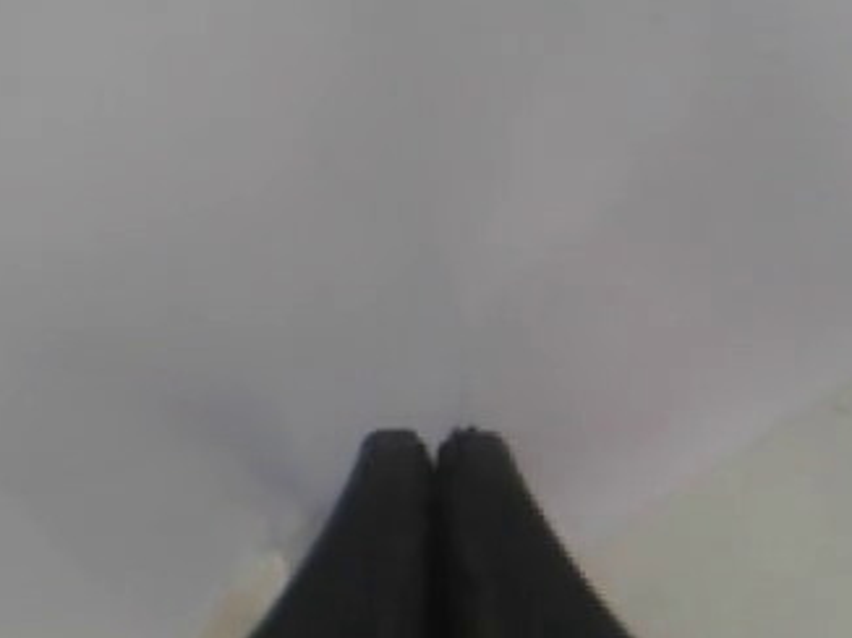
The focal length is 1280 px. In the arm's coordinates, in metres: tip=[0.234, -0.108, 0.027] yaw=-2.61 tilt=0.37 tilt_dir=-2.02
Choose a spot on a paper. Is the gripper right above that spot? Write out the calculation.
Paper: at (369, 9)
Where the gripper would land: (383, 465)
Gap right in the picture ≈ -0.001 m
Gap up in the picture ≈ 0.048 m
Picture right, in the arm's axes = (cos(yaw), sin(yaw)) = (cos(-2.61), sin(-2.61)) = (-0.862, -0.507)
Picture up, in the arm's axes = (-sin(yaw), cos(yaw)) = (0.507, -0.862)
Move = gap right · picture right + gap up · picture up = -0.001 · (-0.862, -0.507) + 0.048 · (0.507, -0.862) = (0.025, -0.041) m
New position = tip + move = (0.234, -0.108) + (0.025, -0.041) = (0.259, -0.149) m
Length of the move = √(0.025² + (-0.041)²) = 0.048 m
Lined up (within 0.02 m)? 0.048 ≥ 0.02, so no
